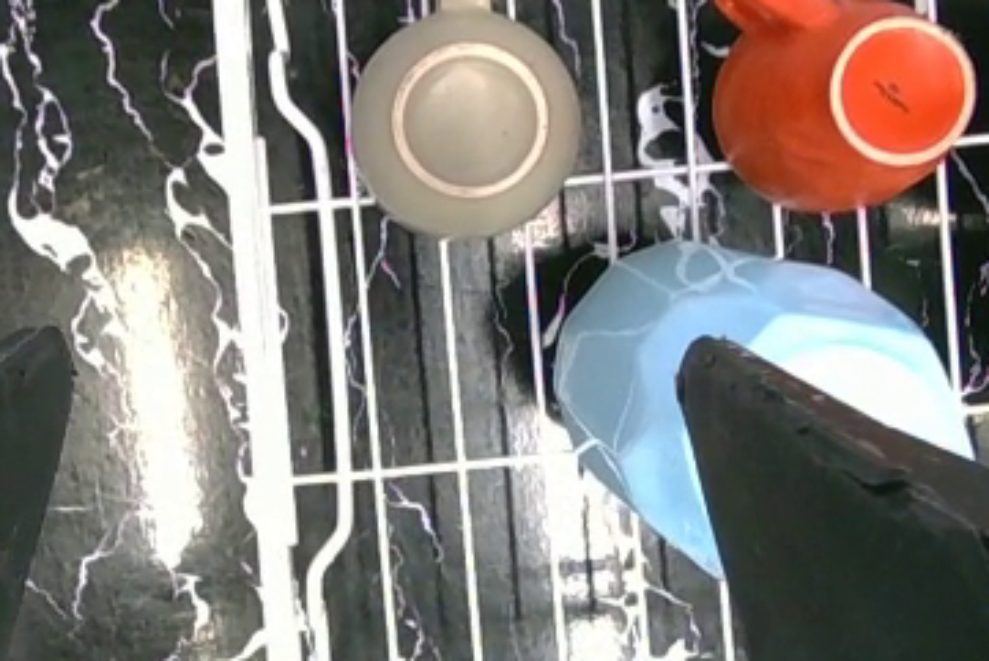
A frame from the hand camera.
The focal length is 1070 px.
In comparison with the small grey-brown cup at (464, 105), is the red-orange cup at (842, 97) positioned left or right in the photo? Return JSON.

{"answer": "right"}

Is the small grey-brown cup at (464, 105) slimmer than 1 inch? Return JSON.

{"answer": false}

To get to the small grey-brown cup at (464, 105), must the blue mug move right or left in the picture? Return JSON.

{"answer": "left"}

